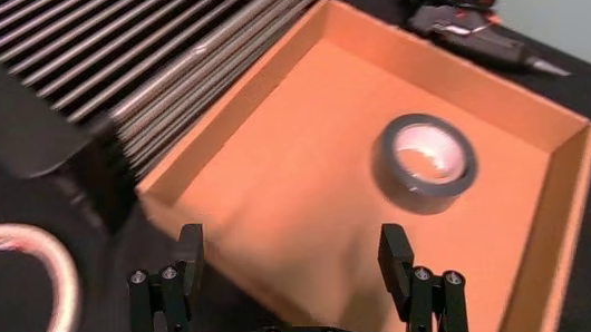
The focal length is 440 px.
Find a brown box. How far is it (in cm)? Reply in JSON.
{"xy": [270, 171], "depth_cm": 28.1}
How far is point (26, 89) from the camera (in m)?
0.201
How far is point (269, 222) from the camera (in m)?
0.260
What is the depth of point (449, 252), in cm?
25.6
